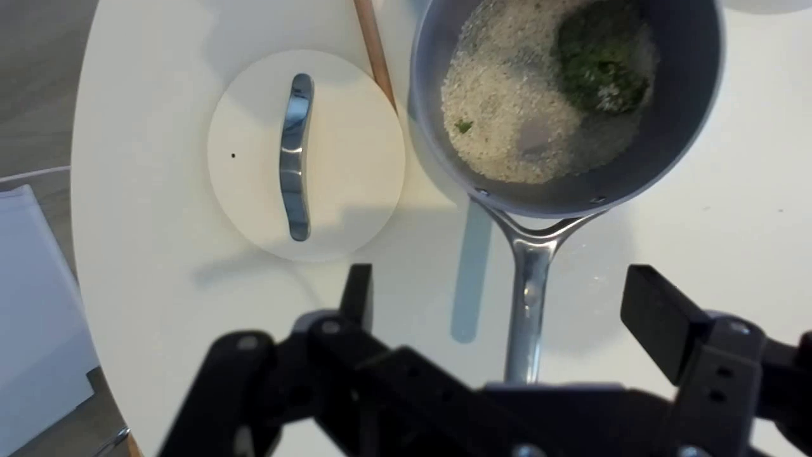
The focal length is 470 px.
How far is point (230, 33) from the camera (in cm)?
44.5
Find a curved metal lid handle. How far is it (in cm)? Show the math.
Pixel: (300, 103)
Endpoints: (293, 238), (298, 74)
Apparent size = √((298 − 293)² + (238 − 74)²) = 164 px
Actual size ≈ 15.8 cm
Distance = focal length × actual size / apparent size = 470 × 15.8 / 164 = 45.3 cm
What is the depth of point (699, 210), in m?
0.424
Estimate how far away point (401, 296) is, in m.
0.475
